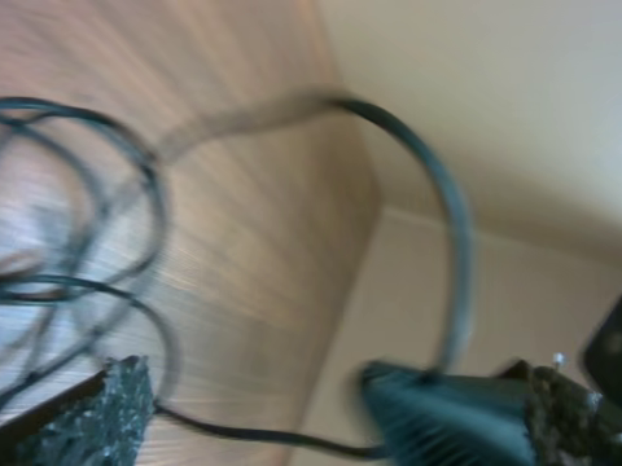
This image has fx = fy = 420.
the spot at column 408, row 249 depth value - 102.2 cm
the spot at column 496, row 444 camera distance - 14.0 cm
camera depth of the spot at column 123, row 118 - 33.9 cm
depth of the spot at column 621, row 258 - 85.5 cm
